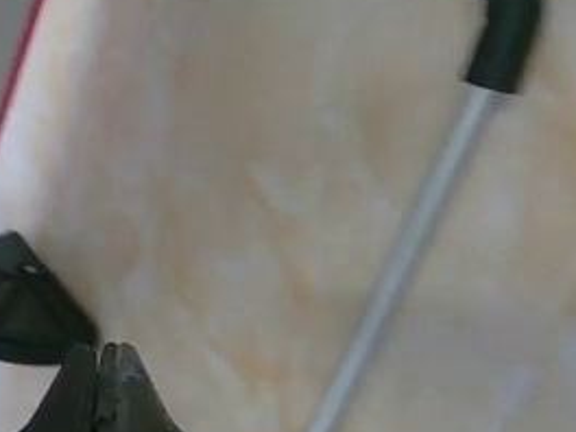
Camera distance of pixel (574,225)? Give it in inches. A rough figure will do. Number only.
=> 7
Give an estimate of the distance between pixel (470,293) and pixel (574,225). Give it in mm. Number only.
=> 25
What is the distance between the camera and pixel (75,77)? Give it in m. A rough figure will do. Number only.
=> 0.31
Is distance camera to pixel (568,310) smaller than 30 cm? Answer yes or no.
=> yes
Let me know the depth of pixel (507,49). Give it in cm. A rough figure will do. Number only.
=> 19
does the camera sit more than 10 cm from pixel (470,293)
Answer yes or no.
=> yes
